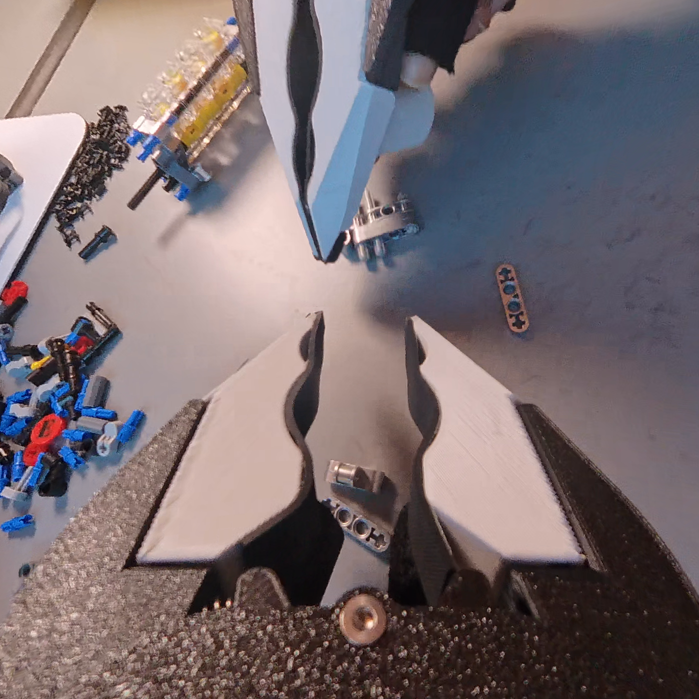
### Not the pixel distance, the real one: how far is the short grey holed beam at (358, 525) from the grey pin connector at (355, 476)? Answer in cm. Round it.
2 centimeters

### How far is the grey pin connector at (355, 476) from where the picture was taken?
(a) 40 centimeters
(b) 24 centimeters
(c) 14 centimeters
c

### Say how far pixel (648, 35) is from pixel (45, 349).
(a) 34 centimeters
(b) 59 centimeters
a

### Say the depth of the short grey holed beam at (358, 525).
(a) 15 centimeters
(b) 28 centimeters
a

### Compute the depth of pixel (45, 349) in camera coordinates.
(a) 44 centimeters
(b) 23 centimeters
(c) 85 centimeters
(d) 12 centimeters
b

